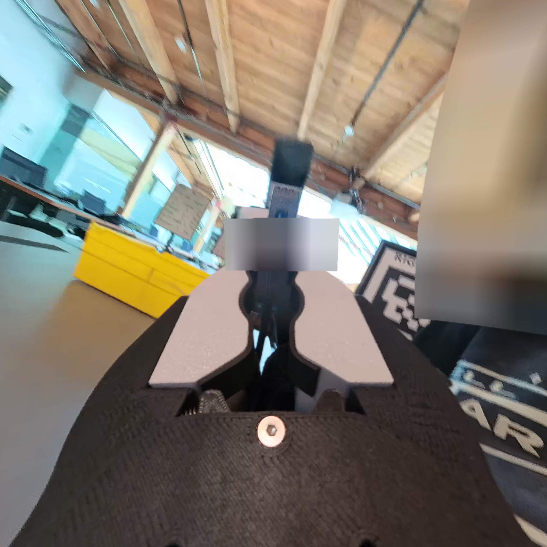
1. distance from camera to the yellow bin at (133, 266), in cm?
40.9 cm
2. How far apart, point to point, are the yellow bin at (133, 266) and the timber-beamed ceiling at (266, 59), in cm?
370.5 cm
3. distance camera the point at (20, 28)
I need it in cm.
332.7 cm
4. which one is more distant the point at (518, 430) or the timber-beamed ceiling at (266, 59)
the timber-beamed ceiling at (266, 59)
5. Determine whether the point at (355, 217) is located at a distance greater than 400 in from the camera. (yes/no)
no
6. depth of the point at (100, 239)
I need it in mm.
413 mm
